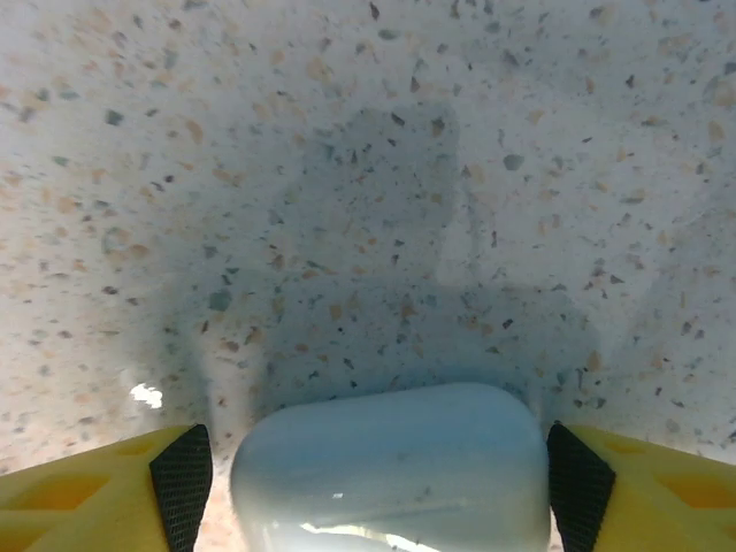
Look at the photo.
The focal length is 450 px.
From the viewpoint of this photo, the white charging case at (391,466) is 8.0 centimetres away.
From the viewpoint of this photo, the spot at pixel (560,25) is 7.8 centimetres away.
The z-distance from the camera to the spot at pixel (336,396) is 9.5 centimetres.
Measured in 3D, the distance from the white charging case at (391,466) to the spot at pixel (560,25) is 8.3 centimetres.
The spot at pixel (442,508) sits 7.9 centimetres from the camera.
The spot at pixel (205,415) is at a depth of 9.7 centimetres.
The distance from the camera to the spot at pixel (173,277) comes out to 8.9 centimetres.
